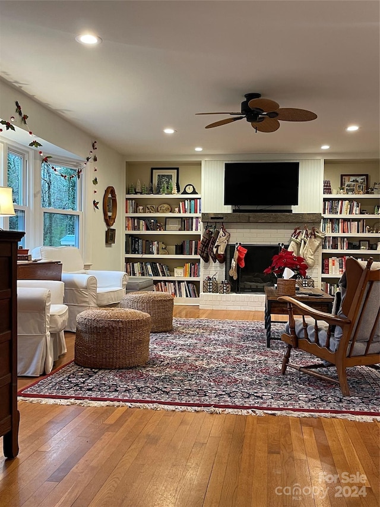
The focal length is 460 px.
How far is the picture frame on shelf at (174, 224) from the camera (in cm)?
810.2
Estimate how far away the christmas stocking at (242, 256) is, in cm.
741.4
